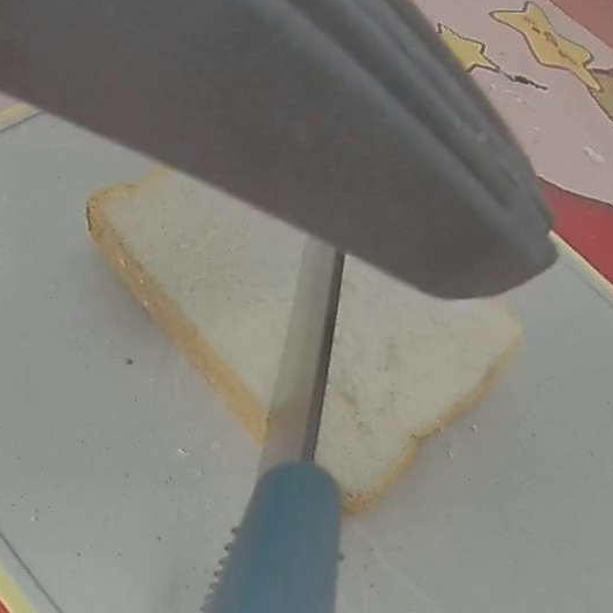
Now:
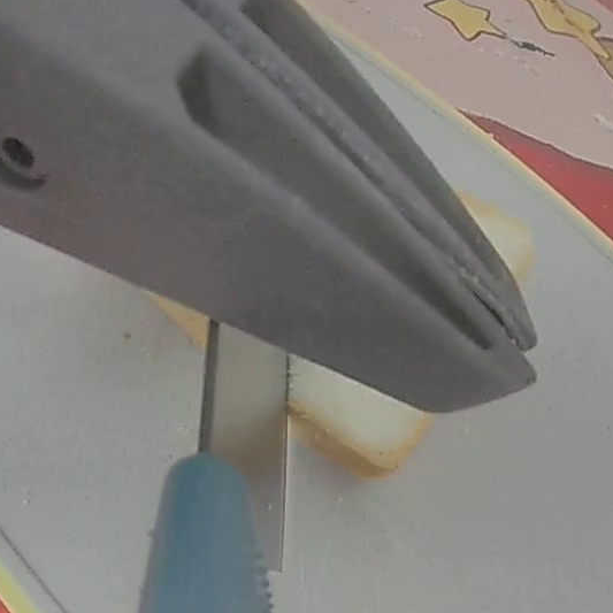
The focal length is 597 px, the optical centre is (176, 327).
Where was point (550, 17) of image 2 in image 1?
[543, 50]
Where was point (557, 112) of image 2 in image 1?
[547, 144]
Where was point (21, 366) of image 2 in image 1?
[29, 389]
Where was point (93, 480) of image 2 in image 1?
[97, 498]
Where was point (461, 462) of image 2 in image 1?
[447, 485]
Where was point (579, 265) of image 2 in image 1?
[564, 295]
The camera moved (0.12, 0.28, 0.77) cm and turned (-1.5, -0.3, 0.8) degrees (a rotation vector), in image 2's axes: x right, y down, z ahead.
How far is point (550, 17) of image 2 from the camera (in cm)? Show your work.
Same point in image 1: (543, 50)
Lens distortion: too large to triangulate
Depth ≈ 24.8 cm
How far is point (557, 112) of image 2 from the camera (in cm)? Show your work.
Same point in image 1: (547, 144)
Lens distortion: too large to triangulate
Depth ≈ 21.0 cm
